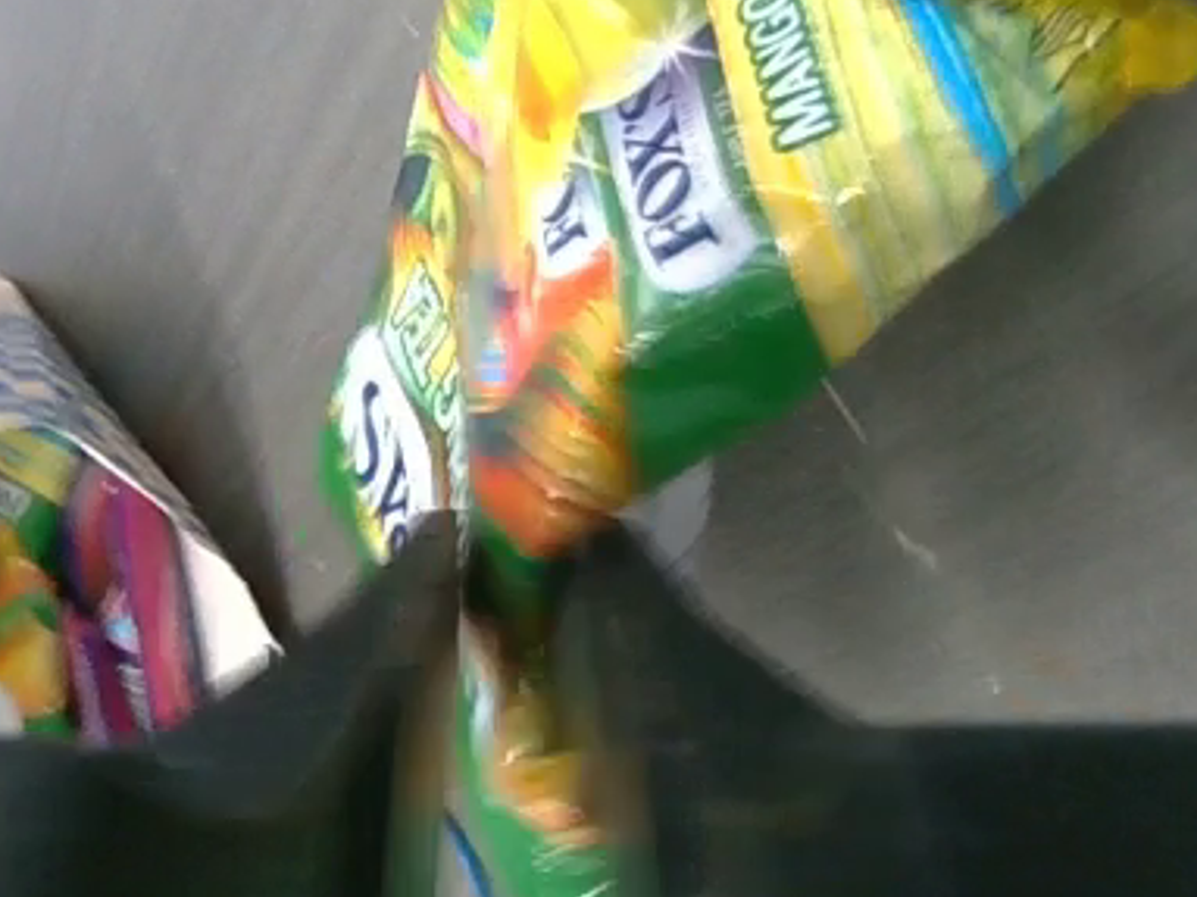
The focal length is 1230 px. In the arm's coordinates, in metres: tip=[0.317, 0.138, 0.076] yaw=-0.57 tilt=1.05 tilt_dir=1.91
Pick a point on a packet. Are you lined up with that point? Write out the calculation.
Packet: pixel (776, 39)
Where the gripper would land if lowered straight down: (859, 441)
Offset right in the picture ≈ 0.027 m (as if seen from straight overhead; perspective puts the point's pixel left of the landing spot)
Offset up in the picture ≈ 0.059 m
Picture right, in the arm's axes = (cos(yaw), sin(yaw)) = (cos(-0.57), sin(-0.57)) = (0.842, -0.540)
Picture up, in the arm's axes = (-sin(yaw), cos(yaw)) = (0.540, 0.842)
Move = offset right × picture right + offset up × picture up = 0.027 × (0.842, -0.540) + 0.059 × (0.540, 0.842) = (0.055, 0.035) m
Goal = tip + move = (0.317, 0.138) + (0.055, 0.035) = (0.372, 0.173) m
Length of the move = √(0.055² + 0.035²) = 0.065 m
Lined up (within 0.02 m)? 0.065 ≥ 0.02, so no
